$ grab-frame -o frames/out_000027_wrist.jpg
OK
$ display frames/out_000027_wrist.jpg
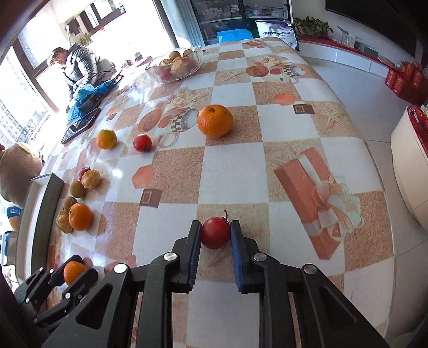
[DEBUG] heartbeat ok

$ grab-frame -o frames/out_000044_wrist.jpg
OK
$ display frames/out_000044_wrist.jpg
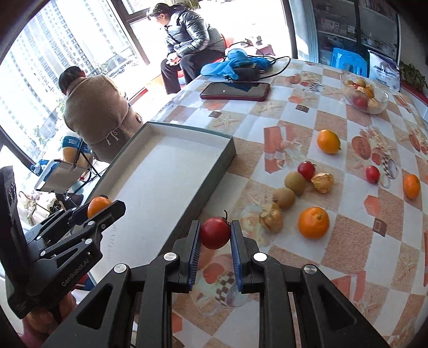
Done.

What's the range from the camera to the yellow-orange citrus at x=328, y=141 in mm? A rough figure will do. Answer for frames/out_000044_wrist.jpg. The yellow-orange citrus at x=328, y=141 sits about 185 mm away.
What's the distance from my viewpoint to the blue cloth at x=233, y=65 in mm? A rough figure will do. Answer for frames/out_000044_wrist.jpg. The camera is 348 mm from the blue cloth at x=233, y=65.
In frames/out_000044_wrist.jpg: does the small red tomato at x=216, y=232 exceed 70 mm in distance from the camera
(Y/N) Y
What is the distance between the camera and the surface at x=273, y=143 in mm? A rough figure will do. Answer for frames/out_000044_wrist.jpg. It's 238 mm away.
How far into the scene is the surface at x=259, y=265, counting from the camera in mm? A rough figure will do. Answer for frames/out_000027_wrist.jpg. I'd estimate 70 mm.
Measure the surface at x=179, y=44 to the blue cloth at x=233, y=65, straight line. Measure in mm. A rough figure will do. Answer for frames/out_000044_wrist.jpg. My estimate is 1128 mm.
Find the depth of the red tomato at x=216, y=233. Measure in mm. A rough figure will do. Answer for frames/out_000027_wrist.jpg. Roughly 109 mm.
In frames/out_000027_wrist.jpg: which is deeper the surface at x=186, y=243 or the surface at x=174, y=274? The surface at x=186, y=243 is further away.
